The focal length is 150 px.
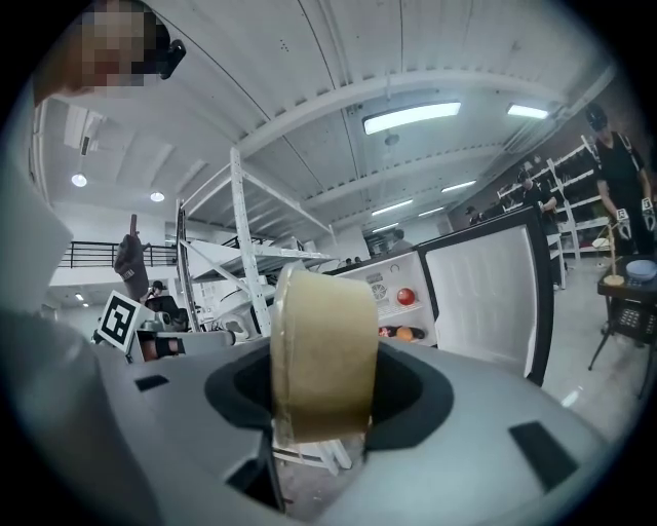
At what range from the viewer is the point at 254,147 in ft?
4.38

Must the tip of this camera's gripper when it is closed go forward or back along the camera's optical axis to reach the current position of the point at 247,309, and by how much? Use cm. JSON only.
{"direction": "forward", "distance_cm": 57.5}

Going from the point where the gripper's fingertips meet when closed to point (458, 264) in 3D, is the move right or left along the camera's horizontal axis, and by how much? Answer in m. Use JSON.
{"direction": "right", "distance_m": 0.405}

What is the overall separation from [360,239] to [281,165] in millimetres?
3757

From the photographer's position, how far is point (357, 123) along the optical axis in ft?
5.18

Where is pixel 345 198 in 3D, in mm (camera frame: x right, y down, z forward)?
(422, -1514, 3665)

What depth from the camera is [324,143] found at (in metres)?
1.82

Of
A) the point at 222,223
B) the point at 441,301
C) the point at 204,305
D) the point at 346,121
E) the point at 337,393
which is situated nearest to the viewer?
the point at 337,393

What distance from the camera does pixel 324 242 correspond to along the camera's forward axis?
5225 mm

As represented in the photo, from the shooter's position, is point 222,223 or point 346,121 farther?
point 346,121

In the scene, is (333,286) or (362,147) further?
(362,147)

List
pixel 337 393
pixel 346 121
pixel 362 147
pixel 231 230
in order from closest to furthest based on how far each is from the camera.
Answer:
pixel 337 393 < pixel 231 230 < pixel 346 121 < pixel 362 147

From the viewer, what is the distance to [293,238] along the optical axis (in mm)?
1452

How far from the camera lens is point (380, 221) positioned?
16.413ft

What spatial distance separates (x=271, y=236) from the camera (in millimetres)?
1810

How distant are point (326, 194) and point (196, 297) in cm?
536.4

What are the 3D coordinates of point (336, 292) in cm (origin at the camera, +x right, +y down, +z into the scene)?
(0.5, 1.9, 8.9)

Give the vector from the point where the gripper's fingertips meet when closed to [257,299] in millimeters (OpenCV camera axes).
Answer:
(-277, 104, 470)

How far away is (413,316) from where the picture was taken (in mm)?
706

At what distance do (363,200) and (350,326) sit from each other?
442.5 centimetres

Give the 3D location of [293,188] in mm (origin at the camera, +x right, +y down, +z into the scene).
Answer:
(-661, -1344, 2723)

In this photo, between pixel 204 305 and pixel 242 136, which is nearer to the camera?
pixel 242 136

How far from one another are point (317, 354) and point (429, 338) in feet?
2.53

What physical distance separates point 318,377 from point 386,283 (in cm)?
79.9

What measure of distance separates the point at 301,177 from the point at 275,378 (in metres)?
2.84

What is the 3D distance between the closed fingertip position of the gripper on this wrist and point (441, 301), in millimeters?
559

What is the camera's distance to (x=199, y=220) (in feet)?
3.06
